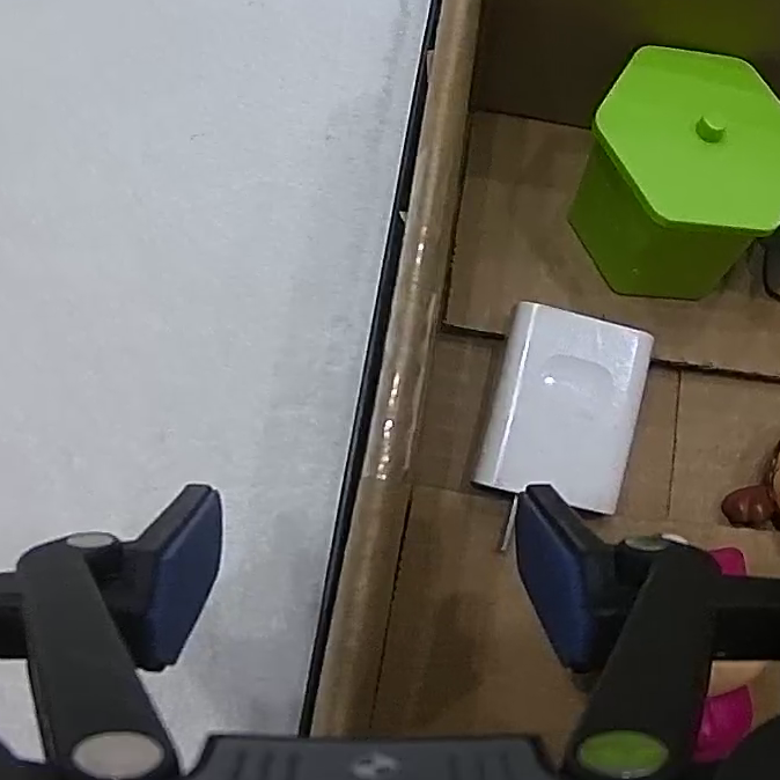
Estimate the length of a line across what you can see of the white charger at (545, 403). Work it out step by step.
Real size ≈ 3.4 cm
Endpoints: (495, 390), (634, 426)
Size in the image = √((634 − 495)² + (426 − 390)²) = 144 px
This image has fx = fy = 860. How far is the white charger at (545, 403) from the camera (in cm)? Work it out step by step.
Depth = focal length × real size ÷ size in the image = 860 × 3.4 ÷ 144 = 20.3 cm
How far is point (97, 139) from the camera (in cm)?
26.4
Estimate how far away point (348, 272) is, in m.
0.242
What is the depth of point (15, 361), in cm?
23.9
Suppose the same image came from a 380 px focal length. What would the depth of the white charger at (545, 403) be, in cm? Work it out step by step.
Depth = focal length × real size ÷ size in the image = 380 × 3.4 ÷ 144 = 9.0 cm
